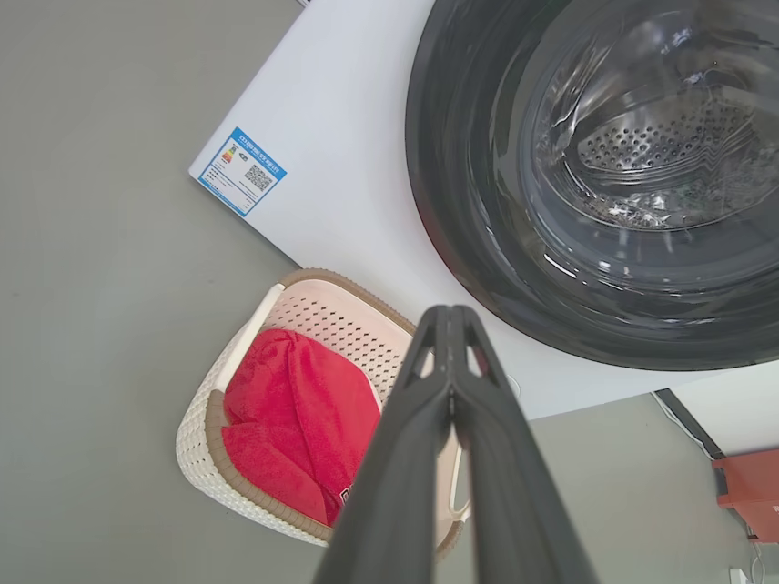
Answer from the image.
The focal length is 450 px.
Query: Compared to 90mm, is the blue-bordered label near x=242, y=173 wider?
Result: nope
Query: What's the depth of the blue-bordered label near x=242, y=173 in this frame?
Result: about 535mm
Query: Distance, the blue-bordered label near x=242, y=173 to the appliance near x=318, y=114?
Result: about 148mm
